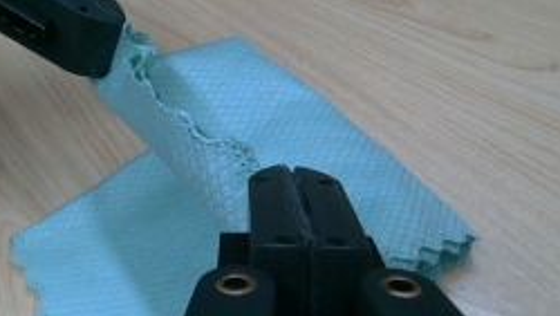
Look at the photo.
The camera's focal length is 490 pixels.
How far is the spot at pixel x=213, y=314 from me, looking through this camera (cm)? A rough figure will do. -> 6 cm
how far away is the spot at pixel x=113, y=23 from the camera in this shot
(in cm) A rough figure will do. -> 15 cm
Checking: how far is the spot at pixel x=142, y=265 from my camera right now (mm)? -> 180 mm
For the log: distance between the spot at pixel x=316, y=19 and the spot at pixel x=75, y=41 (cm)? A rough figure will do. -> 15 cm
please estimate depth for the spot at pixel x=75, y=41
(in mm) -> 151 mm
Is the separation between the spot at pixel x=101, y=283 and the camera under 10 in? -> yes
